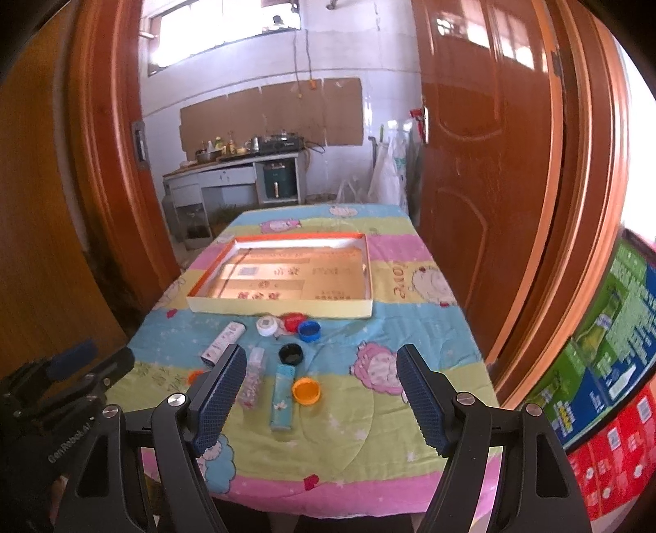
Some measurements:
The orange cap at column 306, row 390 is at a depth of twenty-six centimetres.
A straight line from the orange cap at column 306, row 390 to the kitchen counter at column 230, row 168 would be one hundred eighty-seven centimetres long.
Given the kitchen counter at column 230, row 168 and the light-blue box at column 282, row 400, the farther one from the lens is the kitchen counter.
